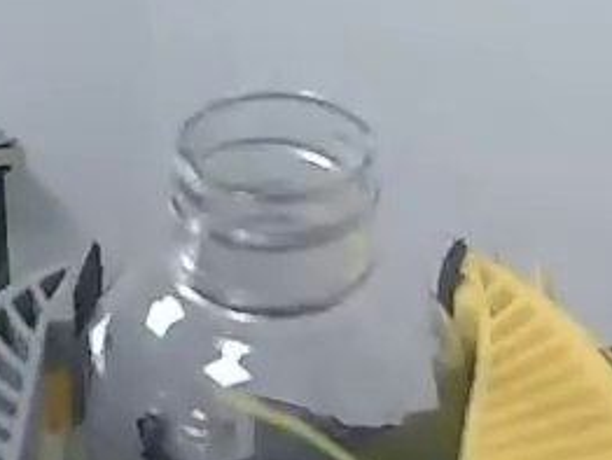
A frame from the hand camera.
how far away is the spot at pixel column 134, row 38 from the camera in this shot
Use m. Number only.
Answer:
1.279
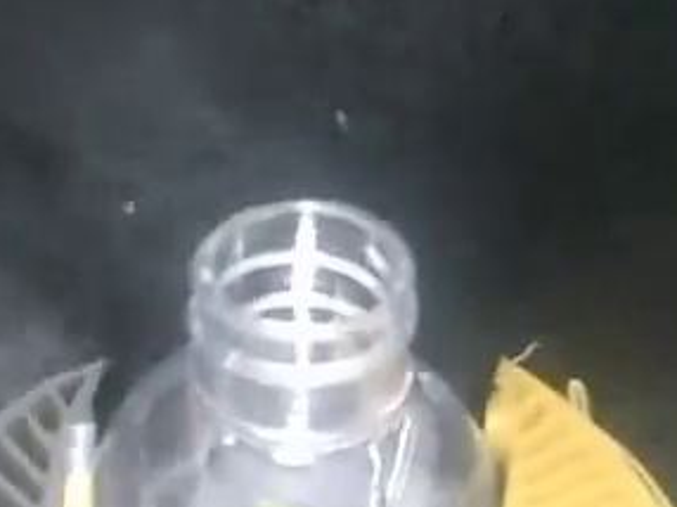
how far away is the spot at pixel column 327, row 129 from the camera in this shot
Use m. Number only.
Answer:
0.114
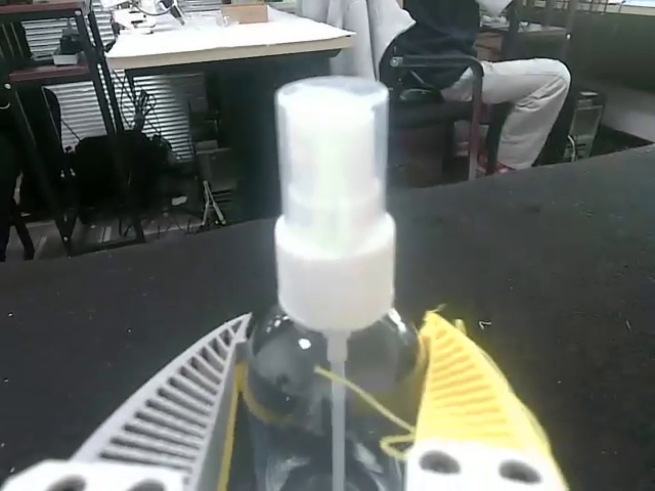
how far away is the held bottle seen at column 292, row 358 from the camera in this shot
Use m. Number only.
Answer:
0.100
